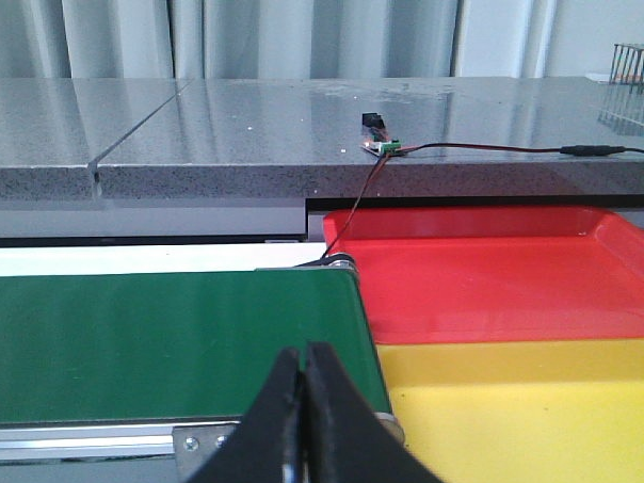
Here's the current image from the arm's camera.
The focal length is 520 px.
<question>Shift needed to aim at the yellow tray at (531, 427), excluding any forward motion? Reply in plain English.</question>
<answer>To line the gripper up with the yellow tray, it should move 0.145 m right and 0.155 m down.</answer>
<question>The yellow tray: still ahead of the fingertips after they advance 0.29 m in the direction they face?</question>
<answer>no</answer>
